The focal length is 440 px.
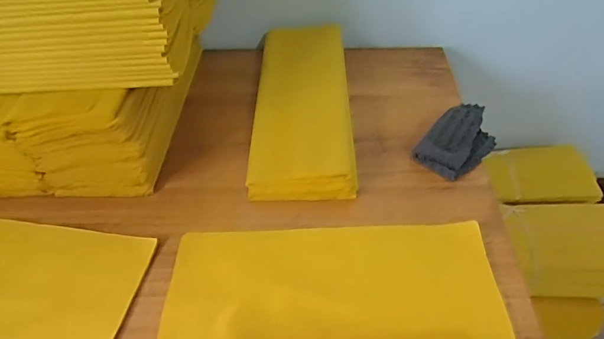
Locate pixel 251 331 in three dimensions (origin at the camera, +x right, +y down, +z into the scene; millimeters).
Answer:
(-46, 148, 402)

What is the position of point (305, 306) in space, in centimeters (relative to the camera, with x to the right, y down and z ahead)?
(0.4, 12.9, 41.2)

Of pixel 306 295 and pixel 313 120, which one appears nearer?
pixel 306 295

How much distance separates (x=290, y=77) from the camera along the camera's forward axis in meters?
0.588

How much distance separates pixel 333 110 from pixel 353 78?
0.173m

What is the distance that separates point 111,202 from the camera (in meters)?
0.521

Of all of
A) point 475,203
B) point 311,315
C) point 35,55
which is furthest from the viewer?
point 35,55

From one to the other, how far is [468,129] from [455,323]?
0.794 ft

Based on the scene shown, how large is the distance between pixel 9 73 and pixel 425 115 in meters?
0.541

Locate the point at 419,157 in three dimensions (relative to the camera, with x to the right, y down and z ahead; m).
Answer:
(0.144, -0.015, 0.537)

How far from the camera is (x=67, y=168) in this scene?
0.502 metres

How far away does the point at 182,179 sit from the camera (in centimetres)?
54.7

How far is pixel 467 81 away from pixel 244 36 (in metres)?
0.720

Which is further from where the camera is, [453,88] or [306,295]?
[453,88]

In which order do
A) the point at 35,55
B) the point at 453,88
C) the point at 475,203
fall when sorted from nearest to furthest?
the point at 475,203
the point at 35,55
the point at 453,88

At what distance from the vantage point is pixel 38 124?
1.500ft

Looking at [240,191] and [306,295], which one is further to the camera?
[240,191]

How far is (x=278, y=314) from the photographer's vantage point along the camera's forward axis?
0.410 meters

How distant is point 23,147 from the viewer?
47.2 centimetres

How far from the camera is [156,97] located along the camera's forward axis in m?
0.538

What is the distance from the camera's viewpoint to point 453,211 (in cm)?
49.1

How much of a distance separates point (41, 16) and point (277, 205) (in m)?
0.386

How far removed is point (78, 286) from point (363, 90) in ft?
1.480
